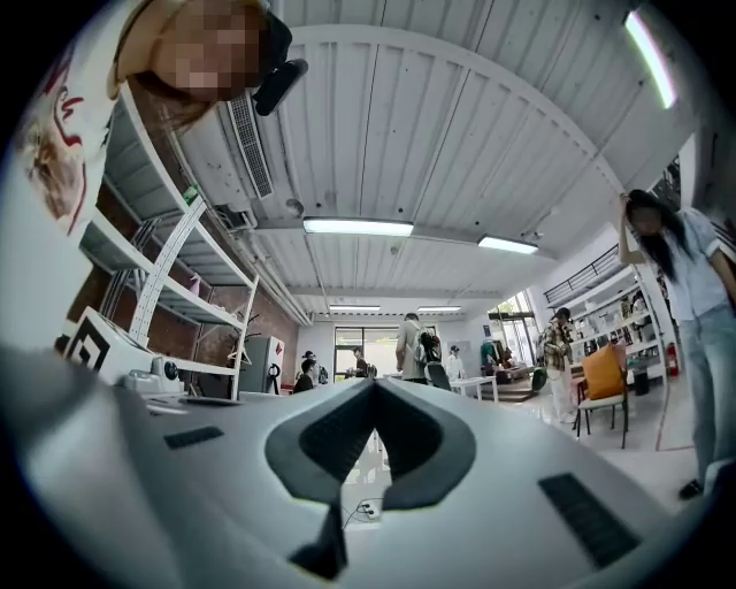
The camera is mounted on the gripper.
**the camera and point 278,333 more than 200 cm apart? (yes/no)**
Yes

